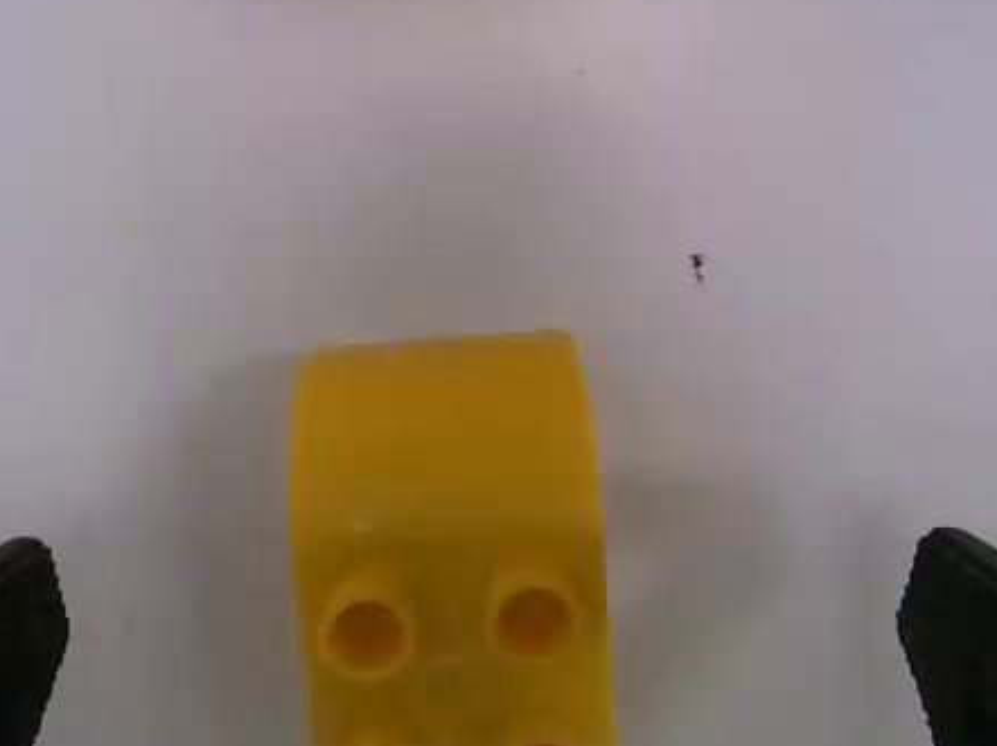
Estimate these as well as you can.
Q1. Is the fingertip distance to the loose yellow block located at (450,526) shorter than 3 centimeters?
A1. yes

